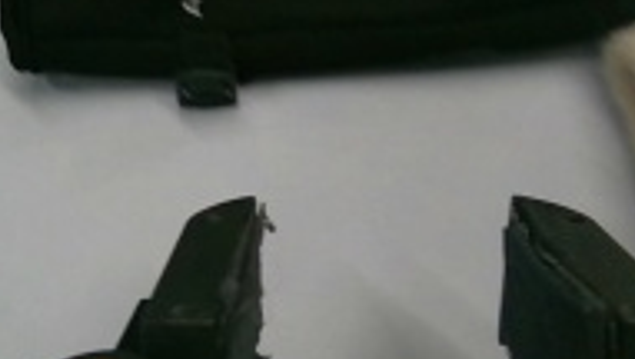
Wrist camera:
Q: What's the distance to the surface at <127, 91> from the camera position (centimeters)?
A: 17 cm.
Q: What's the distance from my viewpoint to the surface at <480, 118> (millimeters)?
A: 161 mm.
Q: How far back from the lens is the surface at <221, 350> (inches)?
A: 3 in.
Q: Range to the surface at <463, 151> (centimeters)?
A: 16 cm.
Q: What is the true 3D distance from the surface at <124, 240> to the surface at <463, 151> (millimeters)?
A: 74 mm.
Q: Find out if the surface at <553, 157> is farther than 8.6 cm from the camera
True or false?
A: True.
